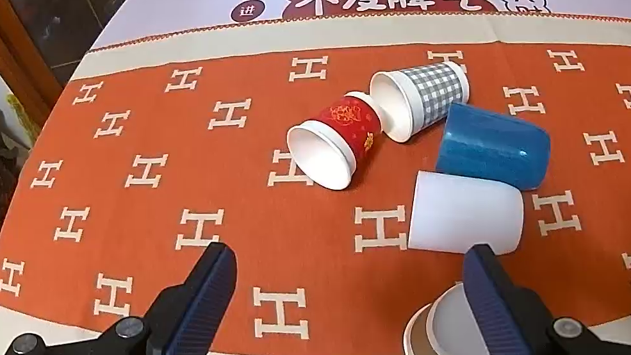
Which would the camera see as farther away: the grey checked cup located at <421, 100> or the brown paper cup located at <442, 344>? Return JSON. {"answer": "grey checked cup"}
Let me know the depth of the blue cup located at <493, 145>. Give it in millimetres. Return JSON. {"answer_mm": 336}
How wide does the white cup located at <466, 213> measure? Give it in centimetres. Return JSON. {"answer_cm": 6.3}
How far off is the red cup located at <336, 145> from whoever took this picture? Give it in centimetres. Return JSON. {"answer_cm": 33.6}
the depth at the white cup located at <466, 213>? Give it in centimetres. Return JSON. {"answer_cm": 30.0}
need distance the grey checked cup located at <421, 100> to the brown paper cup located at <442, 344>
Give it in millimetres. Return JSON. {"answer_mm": 226}
